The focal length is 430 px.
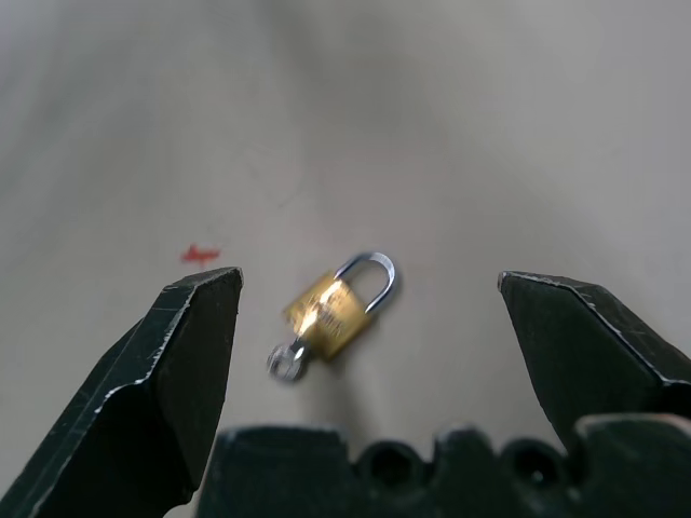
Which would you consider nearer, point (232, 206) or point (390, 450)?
point (390, 450)

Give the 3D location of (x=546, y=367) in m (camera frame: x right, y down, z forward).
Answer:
(0.041, 0.022, 0.084)

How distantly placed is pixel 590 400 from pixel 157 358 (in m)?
0.070

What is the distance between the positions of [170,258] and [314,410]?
3.32 inches

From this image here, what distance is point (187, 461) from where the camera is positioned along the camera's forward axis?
0.065m

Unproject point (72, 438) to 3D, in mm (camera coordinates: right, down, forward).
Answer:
(-34, 23, 53)

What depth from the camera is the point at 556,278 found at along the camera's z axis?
0.276ft

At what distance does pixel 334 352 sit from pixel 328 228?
4.4cm

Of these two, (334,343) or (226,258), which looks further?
(226,258)

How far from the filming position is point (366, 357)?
0.127m

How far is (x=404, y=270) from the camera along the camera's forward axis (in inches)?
5.30

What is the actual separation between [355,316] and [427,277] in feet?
0.082

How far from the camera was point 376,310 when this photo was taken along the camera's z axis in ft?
0.429

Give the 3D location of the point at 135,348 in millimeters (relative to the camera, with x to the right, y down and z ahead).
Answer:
(-30, 13, 62)

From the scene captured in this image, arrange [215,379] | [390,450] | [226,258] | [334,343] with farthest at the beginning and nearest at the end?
[226,258] > [334,343] > [215,379] > [390,450]

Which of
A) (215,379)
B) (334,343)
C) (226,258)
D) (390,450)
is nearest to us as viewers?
(390,450)

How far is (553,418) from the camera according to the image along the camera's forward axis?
0.082 m

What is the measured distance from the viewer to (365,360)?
126 mm

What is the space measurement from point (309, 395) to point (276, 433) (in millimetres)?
74

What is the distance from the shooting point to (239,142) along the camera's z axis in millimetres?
179

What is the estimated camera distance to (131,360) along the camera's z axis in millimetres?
60

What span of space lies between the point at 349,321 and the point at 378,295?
0.012 m

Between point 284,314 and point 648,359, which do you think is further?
point 284,314
